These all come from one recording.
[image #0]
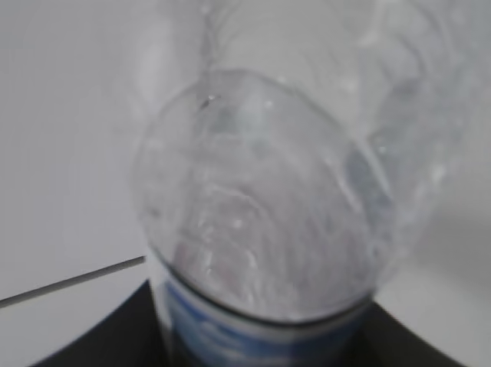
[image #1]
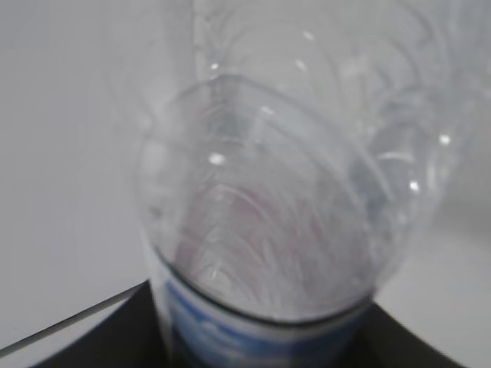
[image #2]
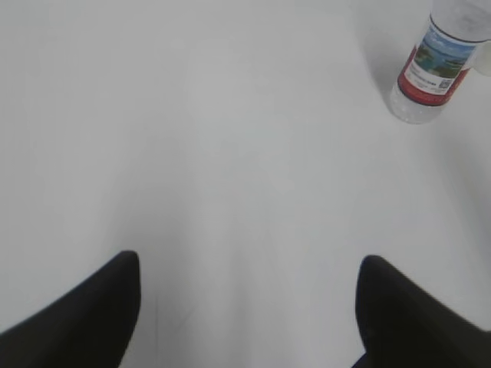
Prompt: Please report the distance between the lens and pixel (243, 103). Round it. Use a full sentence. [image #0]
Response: From where the picture was taken, pixel (243, 103) is about 29cm away.

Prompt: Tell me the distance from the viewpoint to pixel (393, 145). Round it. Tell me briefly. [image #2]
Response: The camera's distance to pixel (393, 145) comes out to 43cm.

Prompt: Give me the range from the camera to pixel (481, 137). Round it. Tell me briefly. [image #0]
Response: Looking through the camera, pixel (481, 137) is about 20cm away.

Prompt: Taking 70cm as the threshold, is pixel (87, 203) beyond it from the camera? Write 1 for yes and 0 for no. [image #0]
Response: 0

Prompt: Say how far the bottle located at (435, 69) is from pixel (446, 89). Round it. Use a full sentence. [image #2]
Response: The estimated distance from pixel (446, 89) to the bottle located at (435, 69) is 3cm.

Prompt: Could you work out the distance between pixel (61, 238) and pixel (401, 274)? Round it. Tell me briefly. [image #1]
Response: The 3D distance between pixel (61, 238) and pixel (401, 274) comes to 27cm.

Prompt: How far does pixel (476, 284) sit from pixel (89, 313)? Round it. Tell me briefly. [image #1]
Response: Pixel (89, 313) and pixel (476, 284) sit about 29cm from each other.

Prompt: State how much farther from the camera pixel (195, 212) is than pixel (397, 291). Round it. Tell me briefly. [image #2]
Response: The range offset of pixel (195, 212) beyond pixel (397, 291) is 28cm.

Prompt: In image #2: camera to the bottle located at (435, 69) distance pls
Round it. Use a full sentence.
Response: In camera coordinates, the bottle located at (435, 69) has a depth of 38cm.

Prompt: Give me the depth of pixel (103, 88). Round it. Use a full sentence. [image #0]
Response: Seen from the camera, pixel (103, 88) lies at a depth of 31cm.

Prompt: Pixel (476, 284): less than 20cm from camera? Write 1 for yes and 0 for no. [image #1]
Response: 0

